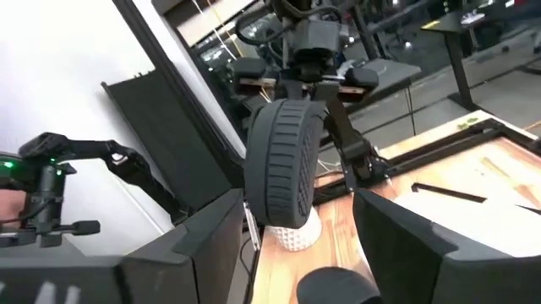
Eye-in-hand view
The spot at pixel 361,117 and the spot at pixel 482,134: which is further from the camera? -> The spot at pixel 361,117 lies farther out.
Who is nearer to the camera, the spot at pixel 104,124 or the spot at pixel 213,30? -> The spot at pixel 104,124, by the look of it.
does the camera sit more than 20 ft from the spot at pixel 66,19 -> No
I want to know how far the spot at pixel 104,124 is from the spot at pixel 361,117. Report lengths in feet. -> Roughly 10.1 ft in a straight line.
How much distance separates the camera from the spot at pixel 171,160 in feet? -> Around 10.7 ft.
